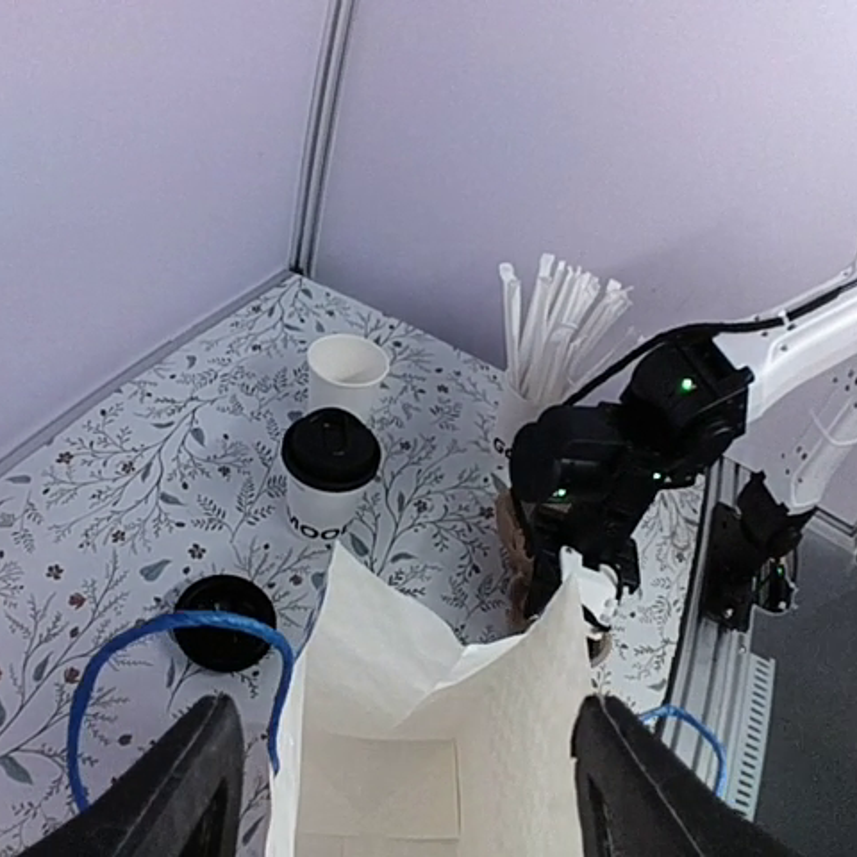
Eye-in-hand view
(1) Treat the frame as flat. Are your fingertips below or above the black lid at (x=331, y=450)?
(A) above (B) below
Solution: (B)
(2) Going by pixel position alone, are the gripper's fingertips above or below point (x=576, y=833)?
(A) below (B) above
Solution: (B)
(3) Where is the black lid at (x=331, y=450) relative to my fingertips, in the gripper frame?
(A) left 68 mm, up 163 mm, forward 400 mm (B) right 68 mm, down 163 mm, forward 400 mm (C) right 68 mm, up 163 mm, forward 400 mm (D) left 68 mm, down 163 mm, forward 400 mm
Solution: (D)
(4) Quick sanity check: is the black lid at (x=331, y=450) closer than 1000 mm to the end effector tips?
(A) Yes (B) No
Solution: (A)
